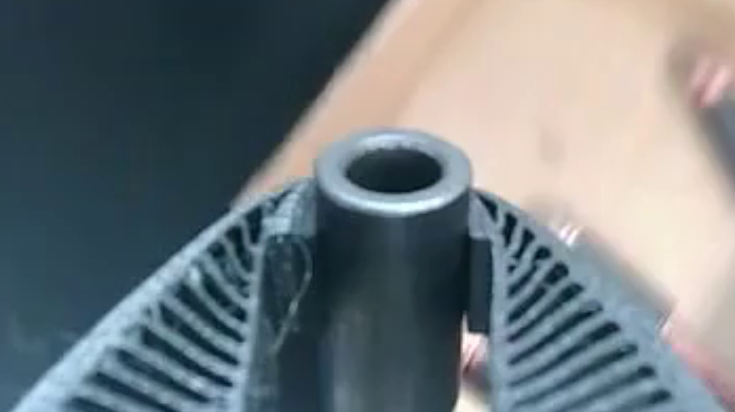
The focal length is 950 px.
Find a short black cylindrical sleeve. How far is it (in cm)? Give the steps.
Pixel: (391, 296)
Endpoints: (330, 289), (469, 282)
Size in the image = √((469 - 330)² + (289 - 282)²) = 139 px
True size ≈ 1.8 cm
Depth = focal length × true size / size in the image = 950 × 1.8 / 139 = 12.3 cm
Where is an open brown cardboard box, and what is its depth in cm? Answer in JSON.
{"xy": [577, 43], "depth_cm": 36.1}
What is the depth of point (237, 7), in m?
0.393
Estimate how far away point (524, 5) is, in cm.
37.0
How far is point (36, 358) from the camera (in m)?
0.354
